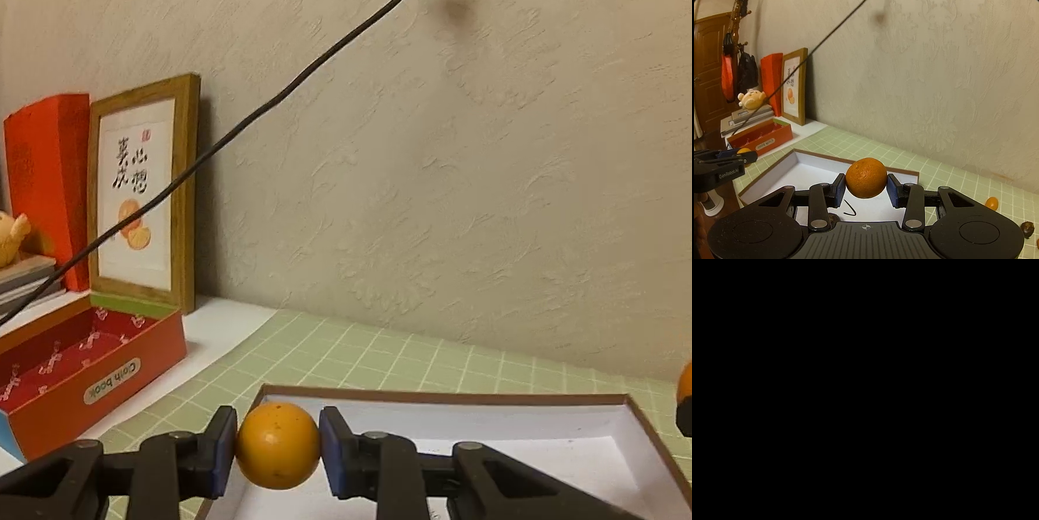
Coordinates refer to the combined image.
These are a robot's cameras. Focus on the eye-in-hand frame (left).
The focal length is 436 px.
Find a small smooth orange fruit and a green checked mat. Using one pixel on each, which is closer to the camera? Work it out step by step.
Small smooth orange fruit: at (279, 446), depth ≈ 13.7 cm
Green checked mat: at (407, 355), depth ≈ 46.5 cm
Depths: 13.7 < 46.5
Closer to the camera: small smooth orange fruit
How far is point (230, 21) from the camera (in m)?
0.510
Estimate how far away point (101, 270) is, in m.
0.716
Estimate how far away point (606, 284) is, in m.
0.392
